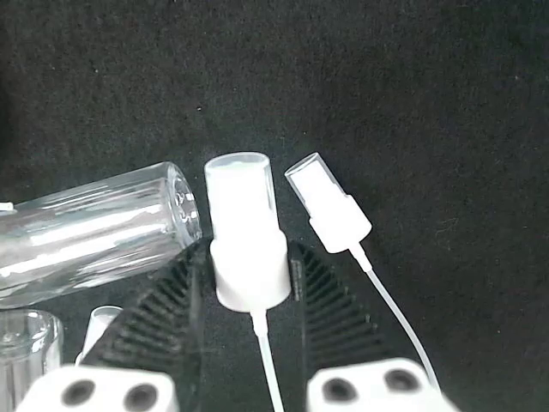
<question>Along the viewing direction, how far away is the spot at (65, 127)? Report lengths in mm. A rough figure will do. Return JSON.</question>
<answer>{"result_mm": 172}</answer>
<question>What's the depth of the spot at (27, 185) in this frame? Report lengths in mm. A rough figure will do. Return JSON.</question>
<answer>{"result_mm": 178}</answer>
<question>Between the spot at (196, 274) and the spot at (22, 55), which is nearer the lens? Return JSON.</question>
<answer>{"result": "spot at (196, 274)"}</answer>
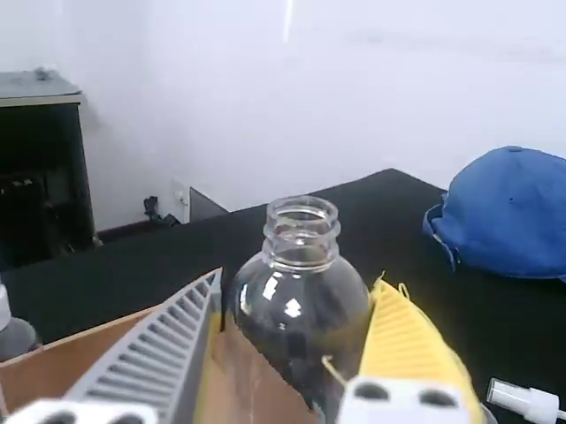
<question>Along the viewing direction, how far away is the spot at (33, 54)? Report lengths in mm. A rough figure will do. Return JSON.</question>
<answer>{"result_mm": 1366}</answer>
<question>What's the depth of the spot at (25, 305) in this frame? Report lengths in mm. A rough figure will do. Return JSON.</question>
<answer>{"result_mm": 374}</answer>
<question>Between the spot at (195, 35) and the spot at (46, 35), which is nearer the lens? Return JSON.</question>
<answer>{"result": "spot at (195, 35)"}</answer>
